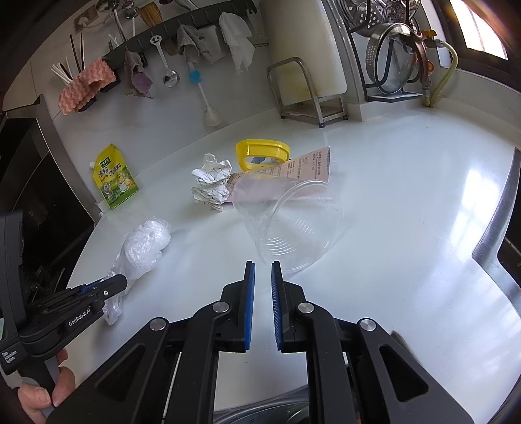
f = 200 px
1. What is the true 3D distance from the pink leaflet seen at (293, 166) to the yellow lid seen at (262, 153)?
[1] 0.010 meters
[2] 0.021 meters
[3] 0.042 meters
[3] 0.042 meters
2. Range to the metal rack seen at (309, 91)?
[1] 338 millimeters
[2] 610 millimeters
[1] 338 millimeters
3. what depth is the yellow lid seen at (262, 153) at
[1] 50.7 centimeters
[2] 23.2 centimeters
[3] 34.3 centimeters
[2] 23.2 centimeters
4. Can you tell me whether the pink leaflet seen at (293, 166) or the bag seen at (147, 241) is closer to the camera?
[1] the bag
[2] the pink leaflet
[1] the bag
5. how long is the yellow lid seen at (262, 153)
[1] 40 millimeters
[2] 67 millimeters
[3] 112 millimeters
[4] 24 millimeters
[2] 67 millimeters
